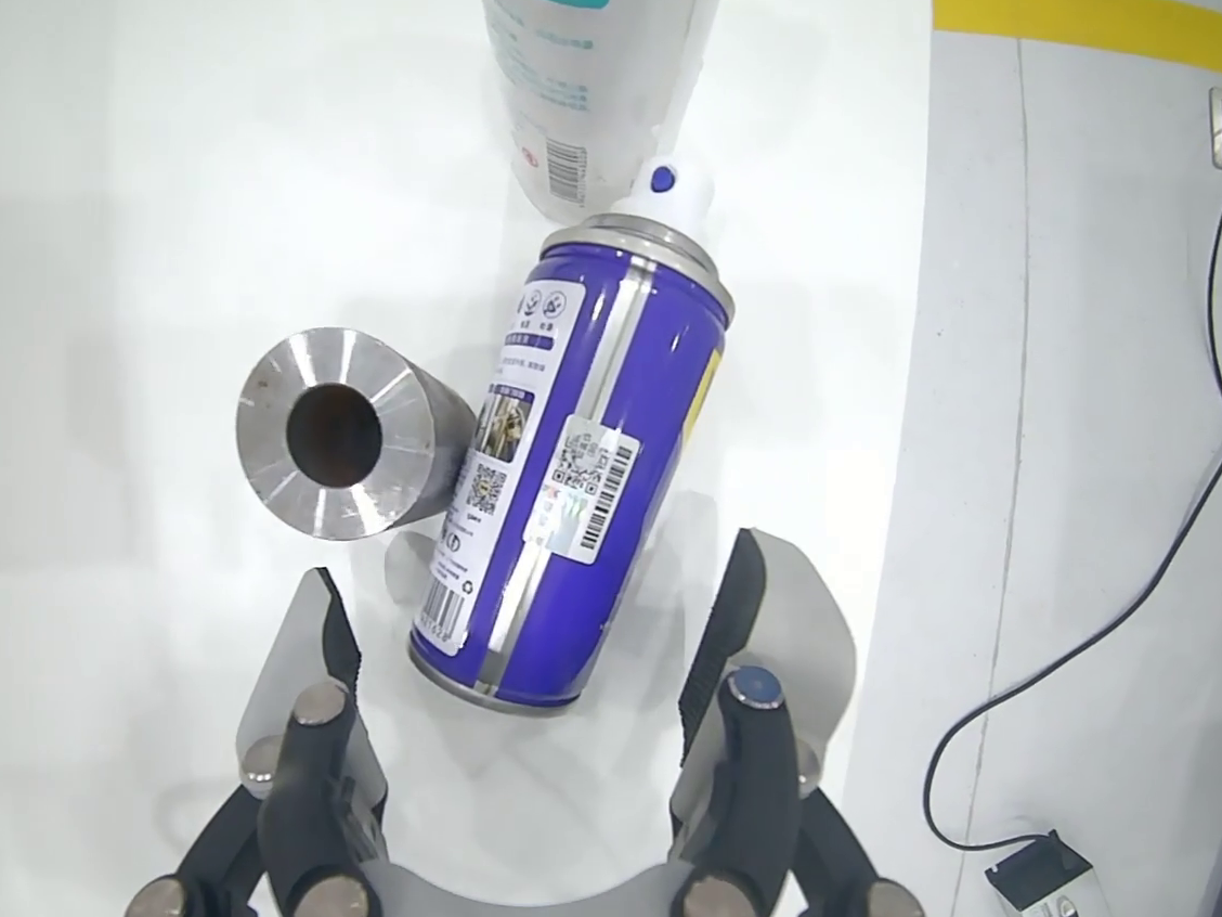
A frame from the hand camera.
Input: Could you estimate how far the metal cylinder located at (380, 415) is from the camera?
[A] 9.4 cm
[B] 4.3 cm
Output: [A]
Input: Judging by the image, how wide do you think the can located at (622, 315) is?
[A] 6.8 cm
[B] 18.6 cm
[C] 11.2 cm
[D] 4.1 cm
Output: [D]
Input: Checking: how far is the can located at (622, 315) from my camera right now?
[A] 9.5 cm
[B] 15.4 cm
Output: [A]
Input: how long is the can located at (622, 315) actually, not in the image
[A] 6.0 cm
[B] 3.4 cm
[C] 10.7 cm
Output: [C]
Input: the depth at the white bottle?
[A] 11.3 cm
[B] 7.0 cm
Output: [B]
